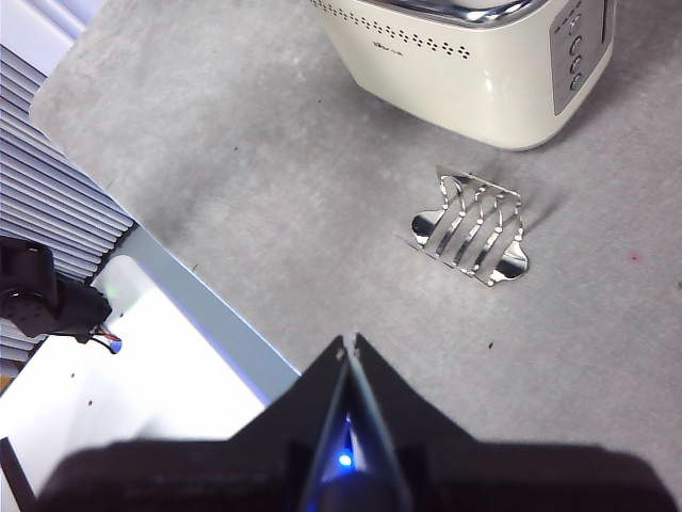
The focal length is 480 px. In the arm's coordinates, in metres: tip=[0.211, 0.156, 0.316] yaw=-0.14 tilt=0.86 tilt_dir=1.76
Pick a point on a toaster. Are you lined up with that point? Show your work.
Toaster: pixel (496, 72)
Where the gripper would land if it went straight down: (480, 443)
Offset right in the picture ≈ 0.049 m
Offset up in the picture ≈ 0.233 m
Picture right, in the arm's axes = (cos(yaw), sin(yaw)) = (cos(-0.14), sin(-0.14)) = (0.990, -0.140)
Picture up, in the arm's axes = (-sin(yaw), cos(yaw)) = (0.140, 0.990)
Move = offset right × picture right + offset up × picture up = 0.049 × (0.990, -0.140) + 0.233 × (0.140, 0.990) = (0.081, 0.224) m
New position = tip + move = (0.211, 0.156) + (0.081, 0.224) = (0.292, 0.380) m
Distance to move = √(0.081² + 0.224²) = 0.238 m
Lined up (within 0.02 m)? 0.238 ≥ 0.02, so no
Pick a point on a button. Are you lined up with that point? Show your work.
Button: pixel (573, 27)
Where the gripper would land if it went straight down: (480, 443)
Offset right in the picture ≈ 0.103 m
Offset up in the picture ≈ 0.254 m
Picture right, in the arm's axes = (cos(yaw), sin(yaw)) = (cos(-0.14), sin(-0.14)) = (0.990, -0.140)
Picture up, in the arm's axes = (-sin(yaw), cos(yaw)) = (0.140, 0.990)
Move = offset right × picture right + offset up × picture up = 0.103 × (0.990, -0.140) + 0.254 × (0.140, 0.990) = (0.138, 0.237) m
New position = tip + move = (0.211, 0.156) + (0.138, 0.237) = (0.349, 0.393) m
Distance to move = √(0.138² + 0.237²) = 0.274 m
Lined up (within 0.02 m)? 0.274 ≥ 0.02, so no
